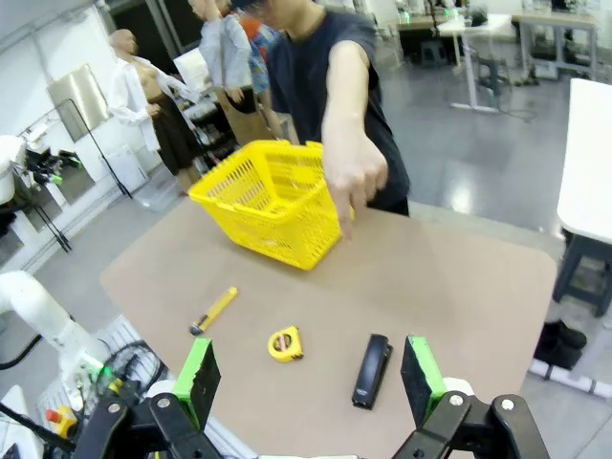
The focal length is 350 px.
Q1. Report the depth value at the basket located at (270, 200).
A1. 0.99 m.

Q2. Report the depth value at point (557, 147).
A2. 2.26 m.

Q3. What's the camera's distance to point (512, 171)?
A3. 2.22 m.

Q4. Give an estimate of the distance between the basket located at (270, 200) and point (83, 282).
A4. 2.65 m.

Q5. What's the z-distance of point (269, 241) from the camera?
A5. 0.75 m.

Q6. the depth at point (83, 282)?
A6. 2.72 m.

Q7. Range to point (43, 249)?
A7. 3.25 m.

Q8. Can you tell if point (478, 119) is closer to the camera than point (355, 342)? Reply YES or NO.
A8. NO.

